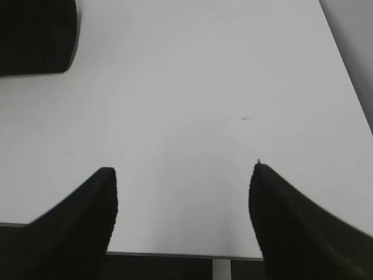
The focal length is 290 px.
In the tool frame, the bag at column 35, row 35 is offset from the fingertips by 19cm to the left, 3cm up and 31cm forward.
